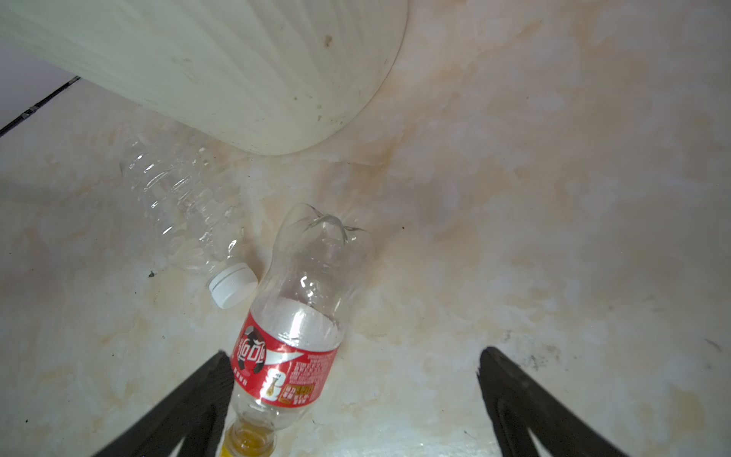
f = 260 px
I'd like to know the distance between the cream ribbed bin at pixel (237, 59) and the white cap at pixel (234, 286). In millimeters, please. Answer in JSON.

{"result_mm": 140}

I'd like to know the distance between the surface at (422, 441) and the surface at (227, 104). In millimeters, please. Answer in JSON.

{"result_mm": 222}

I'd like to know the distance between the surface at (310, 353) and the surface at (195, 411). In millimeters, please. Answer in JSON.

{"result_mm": 70}

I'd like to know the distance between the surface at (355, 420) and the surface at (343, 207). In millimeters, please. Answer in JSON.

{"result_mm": 140}

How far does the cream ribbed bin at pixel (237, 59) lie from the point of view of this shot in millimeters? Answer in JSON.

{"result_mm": 118}

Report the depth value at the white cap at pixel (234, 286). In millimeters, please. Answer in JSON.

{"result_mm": 189}

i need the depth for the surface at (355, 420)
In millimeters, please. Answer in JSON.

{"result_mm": 174}

